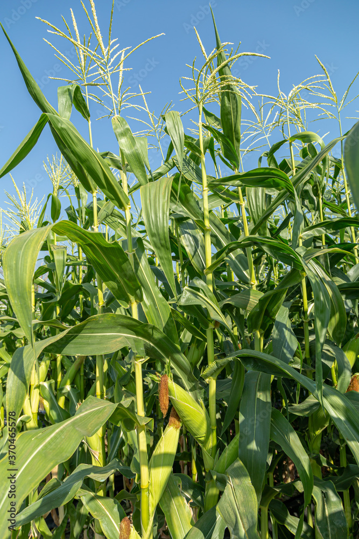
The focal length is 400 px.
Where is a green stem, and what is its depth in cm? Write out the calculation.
Location: (210, 285)
Endpoints: (199, 118), (212, 455)
Size in pixels = sqrt((212 - 199)^2 + (455 - 118)^2) = 337 px
True size: about 85.3 cm
Depth = focal length * true size / size in pixels = 400 * 85.3 / 337 = 101.2 cm
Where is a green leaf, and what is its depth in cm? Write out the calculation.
Location: (121, 337)
Endpoints: (67, 331), (186, 358)
Size in pixels = sqrt((186 - 67)^2 + (358 - 331)^2) = 122 px
True size: about 26.2 cm
Depth = focal length * true size / size in pixels = 400 * 26.2 / 122 = 85.9 cm
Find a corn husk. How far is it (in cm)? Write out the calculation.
Location: (162, 460)
Endpoints: (149, 514), (174, 409)
Size in pixels = sqrt((174 - 149)^2 + (514 - 409)^2) = 108 px
True size: about 23.6 cm
Depth = focal length * true size / size in pixels = 400 * 23.6 / 108 = 87.4 cm
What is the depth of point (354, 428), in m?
0.767
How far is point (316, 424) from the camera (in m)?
1.050
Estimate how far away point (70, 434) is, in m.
0.738
